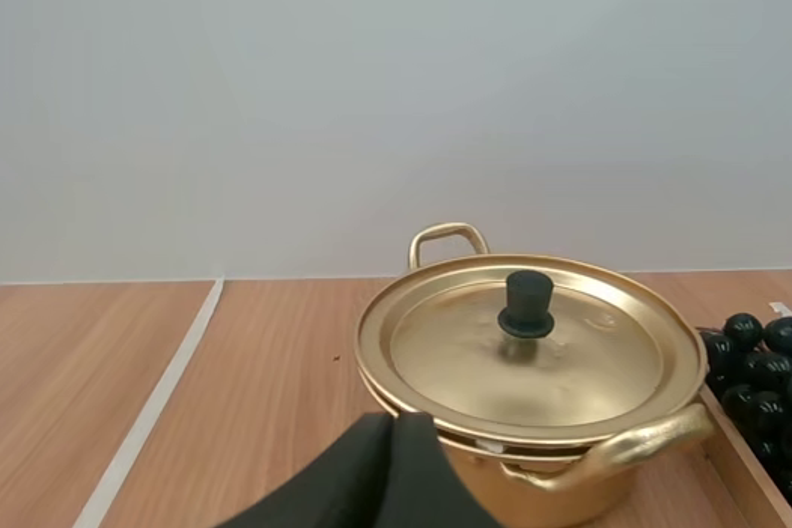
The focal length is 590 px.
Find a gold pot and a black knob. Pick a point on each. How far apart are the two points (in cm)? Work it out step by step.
Gold pot: at (527, 385), depth ≈ 25.4 cm
Black knob: at (527, 304), depth ≈ 27.8 cm
Gap across the image ≈ 3.5 cm
Depth gap = 27.8 − 25.4 = 2.4 cm
Straight-line distance = √(gap across the image² + depth gap²) = √(3.5² + 2.4²) = 4.2 cm
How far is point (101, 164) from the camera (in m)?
0.434
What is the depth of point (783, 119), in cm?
45.5
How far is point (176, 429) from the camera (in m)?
0.333
